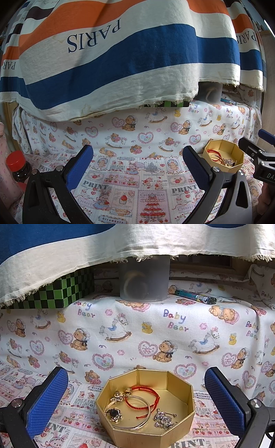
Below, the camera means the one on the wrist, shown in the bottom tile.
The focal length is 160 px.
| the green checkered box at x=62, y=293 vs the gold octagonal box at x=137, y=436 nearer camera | the gold octagonal box |
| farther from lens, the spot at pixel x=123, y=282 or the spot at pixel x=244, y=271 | the spot at pixel x=244, y=271 |
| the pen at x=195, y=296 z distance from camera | 0.240 m |
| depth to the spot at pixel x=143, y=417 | 0.208 m |
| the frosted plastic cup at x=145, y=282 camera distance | 0.225 m |
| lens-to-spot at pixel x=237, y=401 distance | 0.069 m |
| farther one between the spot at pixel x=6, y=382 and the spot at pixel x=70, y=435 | the spot at pixel x=6, y=382 |
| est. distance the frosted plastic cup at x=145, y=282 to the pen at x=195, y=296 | 0.084 m |
